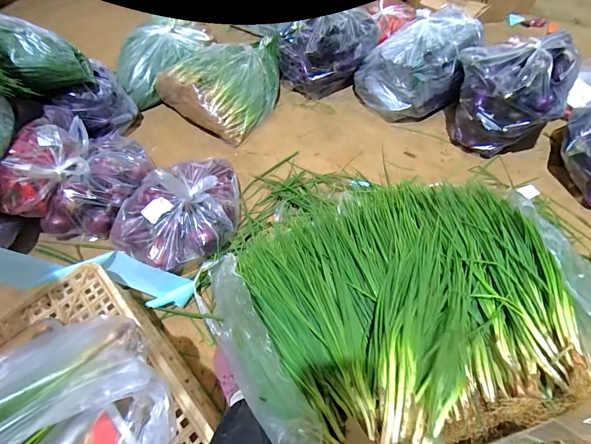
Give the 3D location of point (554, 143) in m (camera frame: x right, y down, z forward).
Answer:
(0.881, -0.266, 1.115)

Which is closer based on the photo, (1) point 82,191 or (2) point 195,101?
(1) point 82,191

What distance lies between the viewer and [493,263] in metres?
0.620

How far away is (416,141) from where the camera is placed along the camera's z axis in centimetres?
114.4

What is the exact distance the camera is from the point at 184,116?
122.6 cm

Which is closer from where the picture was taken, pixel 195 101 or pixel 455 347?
pixel 455 347

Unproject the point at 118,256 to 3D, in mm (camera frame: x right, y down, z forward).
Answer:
(-422, 82, 784)

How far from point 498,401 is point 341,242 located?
372 millimetres

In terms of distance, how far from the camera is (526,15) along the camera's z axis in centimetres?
160.0

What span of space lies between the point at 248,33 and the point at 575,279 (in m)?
1.653

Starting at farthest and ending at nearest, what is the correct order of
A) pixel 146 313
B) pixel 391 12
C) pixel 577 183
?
pixel 391 12
pixel 577 183
pixel 146 313

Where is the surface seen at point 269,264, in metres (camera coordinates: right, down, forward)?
(-0.054, 0.087, 0.676)

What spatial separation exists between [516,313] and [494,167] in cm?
66.9

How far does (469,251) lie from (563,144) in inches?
26.08

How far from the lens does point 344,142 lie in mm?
1172

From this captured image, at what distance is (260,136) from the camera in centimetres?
117.6

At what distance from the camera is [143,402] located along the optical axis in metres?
0.456

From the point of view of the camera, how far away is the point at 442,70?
1.096m

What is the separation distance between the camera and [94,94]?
3.531 feet

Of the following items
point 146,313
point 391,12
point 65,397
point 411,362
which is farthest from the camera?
point 391,12

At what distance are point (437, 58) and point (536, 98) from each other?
1.030 ft

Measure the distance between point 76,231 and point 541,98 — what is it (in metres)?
1.385

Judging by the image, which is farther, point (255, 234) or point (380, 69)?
point (380, 69)
